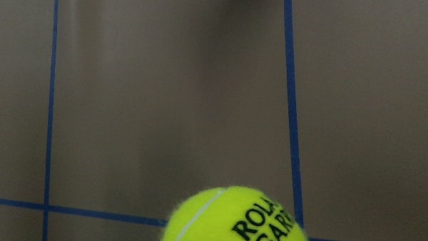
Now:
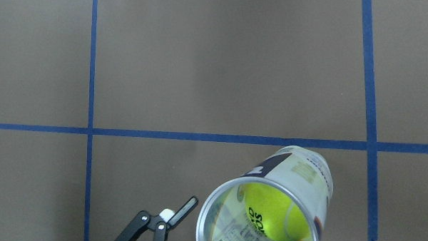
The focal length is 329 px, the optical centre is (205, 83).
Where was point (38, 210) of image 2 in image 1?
out of view
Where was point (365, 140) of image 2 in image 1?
hidden
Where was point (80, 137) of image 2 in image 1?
[36, 213]
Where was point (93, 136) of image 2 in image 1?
[49, 213]
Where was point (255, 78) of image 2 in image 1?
[197, 167]
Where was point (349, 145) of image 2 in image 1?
hidden
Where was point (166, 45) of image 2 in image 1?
[118, 129]
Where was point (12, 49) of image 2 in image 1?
out of view
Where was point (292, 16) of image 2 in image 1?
[229, 110]
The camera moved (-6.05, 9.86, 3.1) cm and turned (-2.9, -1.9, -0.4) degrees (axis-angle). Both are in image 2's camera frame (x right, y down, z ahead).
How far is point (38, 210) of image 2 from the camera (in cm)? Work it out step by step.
Match in image 1: out of view, so can't triangulate
Depth ≈ 56.1 cm
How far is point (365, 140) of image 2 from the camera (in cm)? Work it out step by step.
Match in image 1: hidden, so can't triangulate
Depth ≈ 36.9 cm
